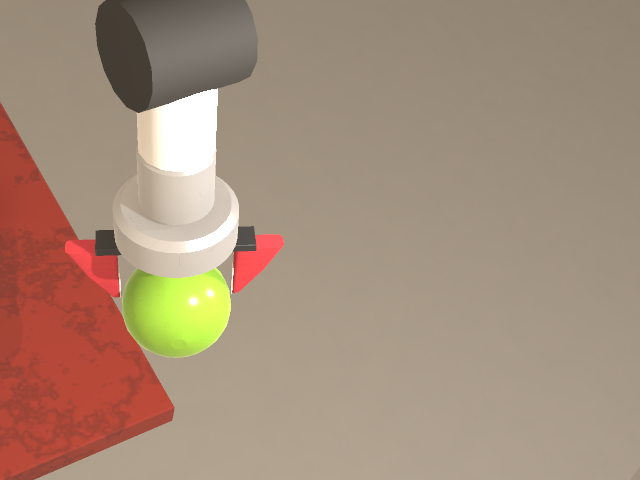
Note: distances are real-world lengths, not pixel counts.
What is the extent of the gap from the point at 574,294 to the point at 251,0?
4.106ft

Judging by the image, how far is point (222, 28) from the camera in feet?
1.514

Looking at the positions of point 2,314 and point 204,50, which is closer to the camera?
point 204,50

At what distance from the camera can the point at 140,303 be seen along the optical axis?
0.591 meters

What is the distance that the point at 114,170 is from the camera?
2155mm

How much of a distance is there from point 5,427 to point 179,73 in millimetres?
546

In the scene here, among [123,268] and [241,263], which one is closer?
[241,263]

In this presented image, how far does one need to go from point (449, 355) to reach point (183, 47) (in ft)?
5.385

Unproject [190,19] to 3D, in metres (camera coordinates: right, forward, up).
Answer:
(-0.063, 0.453, 0.108)

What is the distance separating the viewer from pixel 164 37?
0.444 metres

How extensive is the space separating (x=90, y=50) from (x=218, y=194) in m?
1.968

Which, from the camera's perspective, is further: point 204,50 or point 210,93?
point 210,93

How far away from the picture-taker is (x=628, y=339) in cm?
215.9

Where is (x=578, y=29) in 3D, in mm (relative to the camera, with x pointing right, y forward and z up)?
(829, 2974, 675)

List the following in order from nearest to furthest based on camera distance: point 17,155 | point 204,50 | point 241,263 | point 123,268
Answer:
point 204,50 < point 241,263 < point 17,155 < point 123,268

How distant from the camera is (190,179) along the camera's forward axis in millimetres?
520

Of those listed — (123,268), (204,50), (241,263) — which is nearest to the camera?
(204,50)

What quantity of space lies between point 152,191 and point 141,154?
0.075 ft

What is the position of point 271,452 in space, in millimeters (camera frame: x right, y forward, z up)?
(-93, 1775, -407)

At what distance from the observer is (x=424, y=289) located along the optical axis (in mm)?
2124

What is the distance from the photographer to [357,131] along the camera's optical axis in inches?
95.51

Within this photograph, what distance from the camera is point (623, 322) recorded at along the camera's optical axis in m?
2.191

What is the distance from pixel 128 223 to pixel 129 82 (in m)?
0.105
